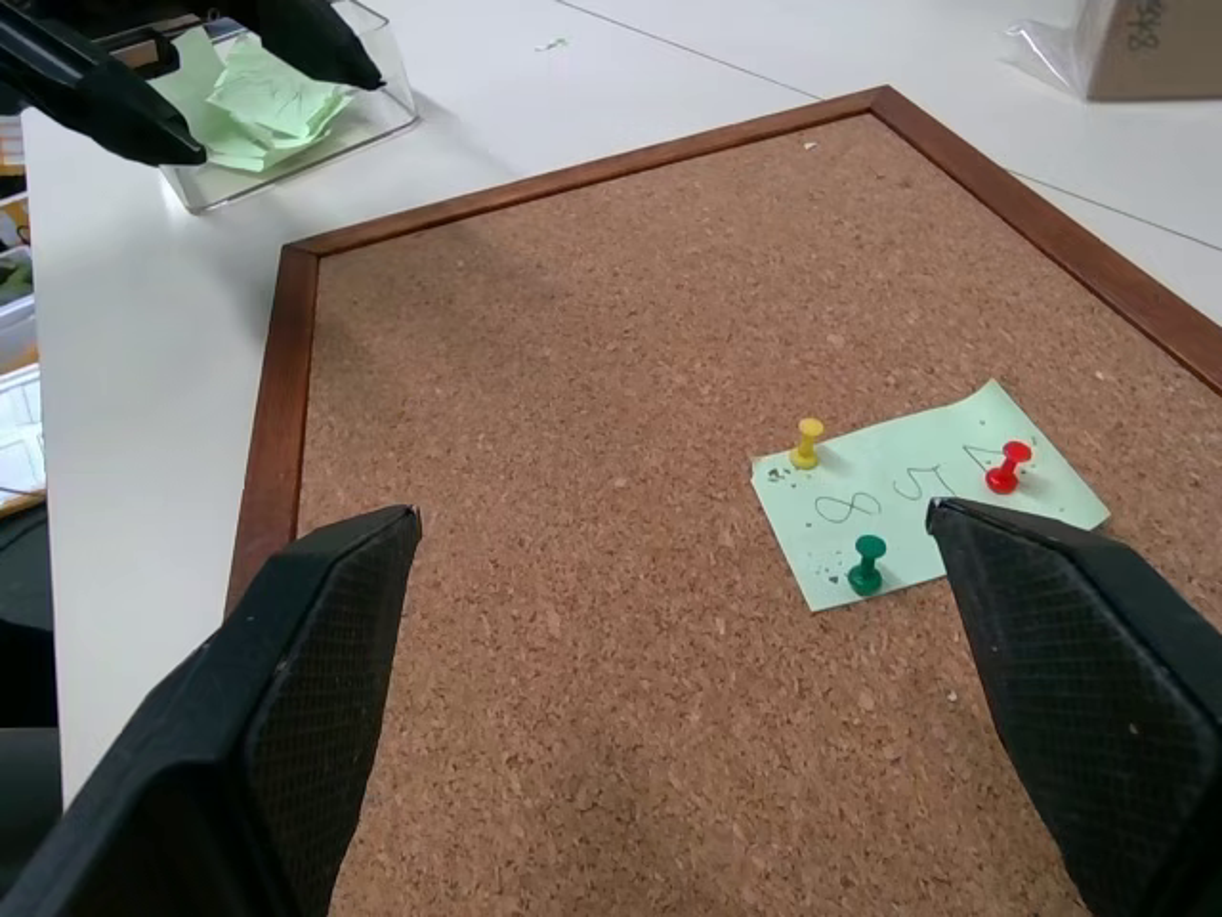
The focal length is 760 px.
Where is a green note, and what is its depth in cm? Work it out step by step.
Location: (875, 478)
Opposite edges: (780, 541), (1055, 449)
Apparent size = sqrt((1055 - 780)^2 + (541 - 449)^2) = 290 px
True size ≈ 7.7 cm
Depth = focal length * true size / apparent size = 760 * 7.7 / 290 = 20.2 cm
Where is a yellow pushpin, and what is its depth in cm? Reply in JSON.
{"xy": [804, 457], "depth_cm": 20.4}
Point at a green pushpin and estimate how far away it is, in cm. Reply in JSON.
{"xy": [863, 577], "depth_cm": 17.4}
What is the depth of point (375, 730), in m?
0.084
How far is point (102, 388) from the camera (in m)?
0.301
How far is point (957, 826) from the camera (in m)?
0.141
